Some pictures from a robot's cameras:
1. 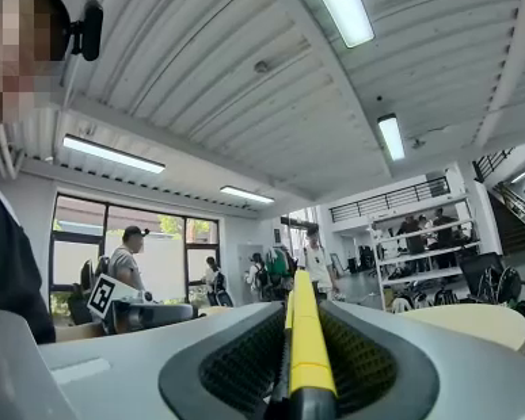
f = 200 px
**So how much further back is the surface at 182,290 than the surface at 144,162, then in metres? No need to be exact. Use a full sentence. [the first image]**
With the surface at 144,162 set to zero depth, the surface at 182,290 sits at 2.0 m.

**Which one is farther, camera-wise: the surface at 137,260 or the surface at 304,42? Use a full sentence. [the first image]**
Of the pair the surface at 137,260 and the surface at 304,42, the one farther out is the surface at 137,260.

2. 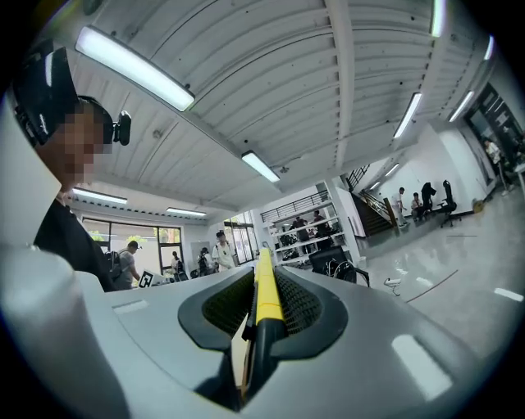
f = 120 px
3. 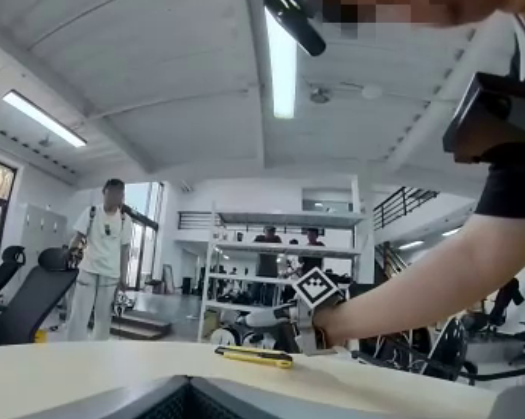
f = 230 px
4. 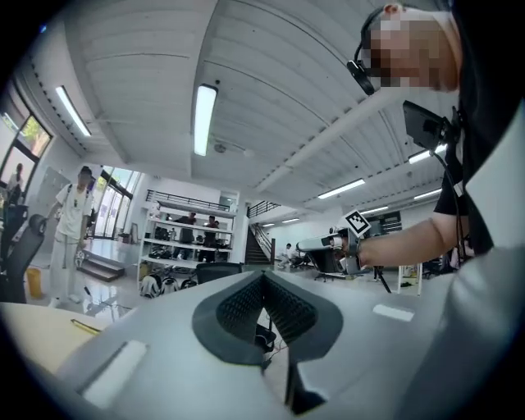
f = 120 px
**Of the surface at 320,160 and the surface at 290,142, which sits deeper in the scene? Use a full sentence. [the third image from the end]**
Looking at the surface at 320,160 and the surface at 290,142, the one further back is the surface at 320,160.

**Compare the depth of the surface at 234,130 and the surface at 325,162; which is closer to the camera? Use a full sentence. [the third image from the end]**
Looking at the surface at 234,130 and the surface at 325,162, the camera sits closer to the surface at 234,130.

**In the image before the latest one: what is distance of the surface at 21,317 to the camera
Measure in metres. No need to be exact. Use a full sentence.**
Seen from the camera, the surface at 21,317 lies at a depth of 0.6 m.

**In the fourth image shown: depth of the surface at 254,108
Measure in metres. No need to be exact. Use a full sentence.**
The range from the camera to the surface at 254,108 is 1.4 m.

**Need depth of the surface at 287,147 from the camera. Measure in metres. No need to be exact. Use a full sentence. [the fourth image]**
Relative to the camera, the surface at 287,147 sits at a depth of 2.1 m.

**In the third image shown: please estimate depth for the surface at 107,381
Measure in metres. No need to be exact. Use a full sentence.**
Measured from the camera, the surface at 107,381 is 0.2 m away.

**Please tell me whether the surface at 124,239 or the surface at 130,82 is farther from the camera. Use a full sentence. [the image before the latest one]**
Of the surface at 124,239 and the surface at 130,82, the camera is farther from the surface at 130,82.

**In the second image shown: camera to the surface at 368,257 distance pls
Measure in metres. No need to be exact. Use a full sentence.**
The surface at 368,257 appears at a camera distance of 2.9 m.

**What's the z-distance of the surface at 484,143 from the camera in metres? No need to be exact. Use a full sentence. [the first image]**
From the lens, the surface at 484,143 is about 2.3 m away.

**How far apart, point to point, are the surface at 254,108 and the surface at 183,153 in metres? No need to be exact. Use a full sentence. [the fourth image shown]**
The segment joining the surface at 254,108 and the surface at 183,153 has a length of 1.8 m.

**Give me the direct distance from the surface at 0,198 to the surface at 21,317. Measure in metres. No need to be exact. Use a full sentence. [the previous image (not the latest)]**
The vector from the surface at 0,198 to the surface at 21,317 has a length of 3.7 m.

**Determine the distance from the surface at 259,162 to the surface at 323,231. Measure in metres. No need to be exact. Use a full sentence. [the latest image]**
A string stretched from the surface at 259,162 to the surface at 323,231 would measure 3.8 m.

